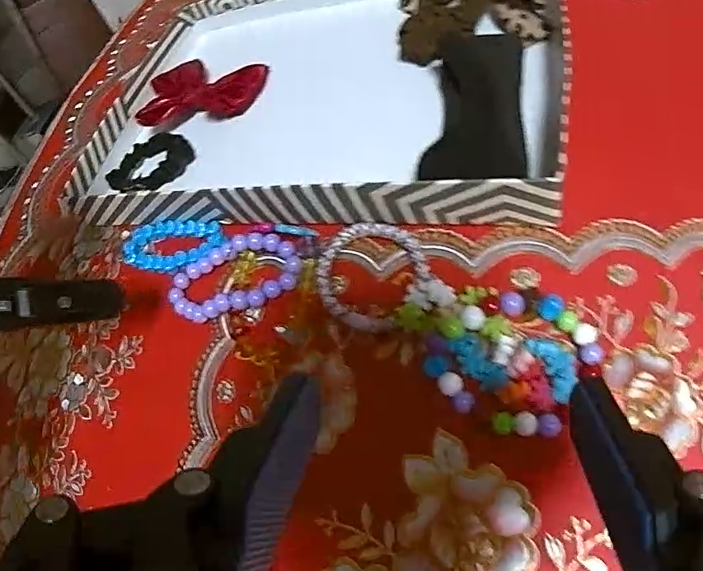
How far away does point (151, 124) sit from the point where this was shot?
Estimated at 34.3 cm.
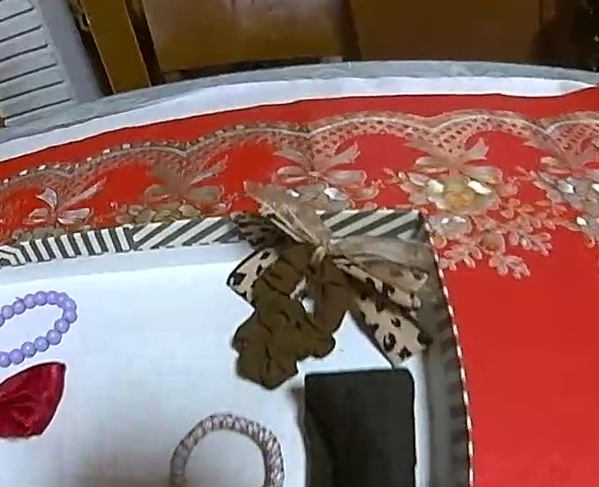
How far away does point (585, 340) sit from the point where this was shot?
Estimated at 28.8 cm.
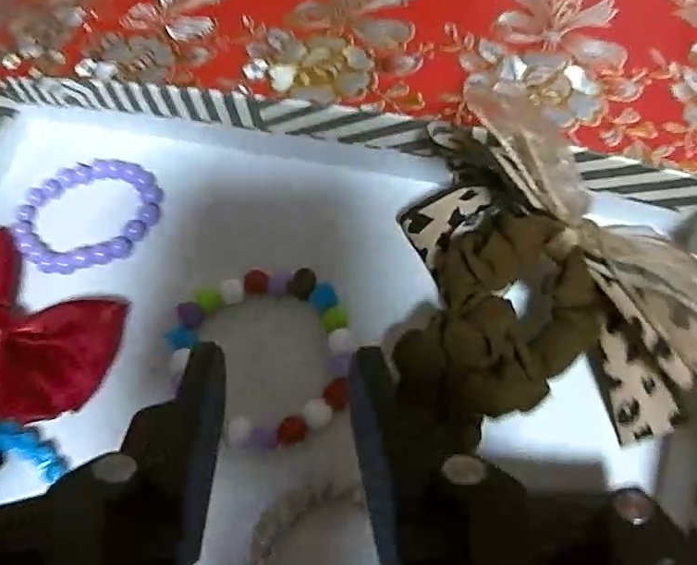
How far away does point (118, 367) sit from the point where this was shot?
Estimated at 20.5 cm.
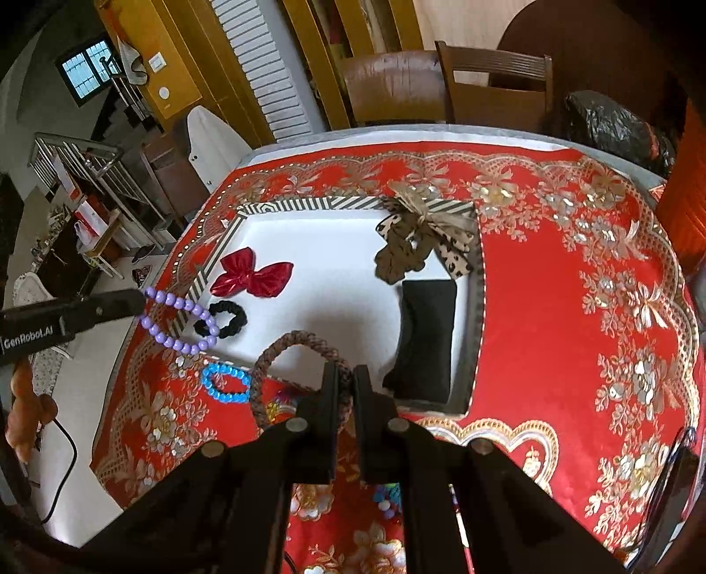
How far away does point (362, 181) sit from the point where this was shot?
Estimated at 39.6 cm.
